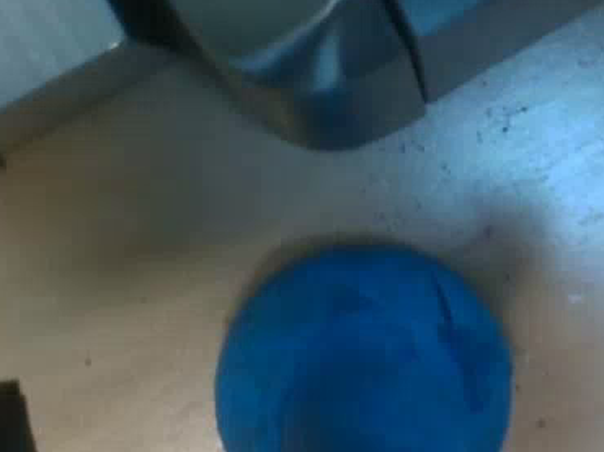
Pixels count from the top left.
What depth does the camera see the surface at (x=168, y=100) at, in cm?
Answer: 16.9 centimeters
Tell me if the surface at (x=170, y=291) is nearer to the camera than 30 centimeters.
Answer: yes
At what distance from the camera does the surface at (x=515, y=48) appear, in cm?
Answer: 14.9 centimeters
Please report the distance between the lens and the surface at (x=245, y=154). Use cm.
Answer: 17.0 centimeters
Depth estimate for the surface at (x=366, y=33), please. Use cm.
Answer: 11.5 centimeters
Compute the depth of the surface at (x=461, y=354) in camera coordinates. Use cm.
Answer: 15.4 centimeters
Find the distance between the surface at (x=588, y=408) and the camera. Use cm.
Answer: 17.6 centimeters
